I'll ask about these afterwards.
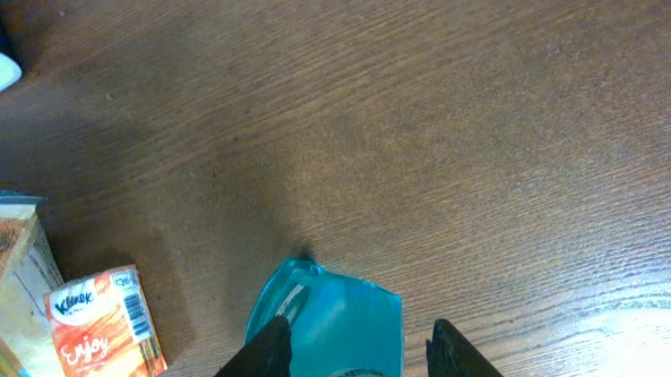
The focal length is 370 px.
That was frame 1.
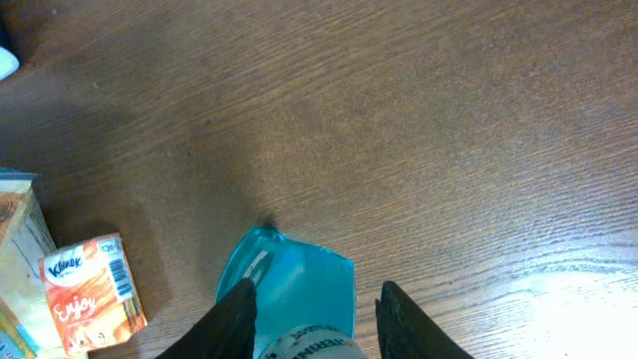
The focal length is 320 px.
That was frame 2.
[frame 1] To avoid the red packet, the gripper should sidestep right.
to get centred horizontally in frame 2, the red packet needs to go right.
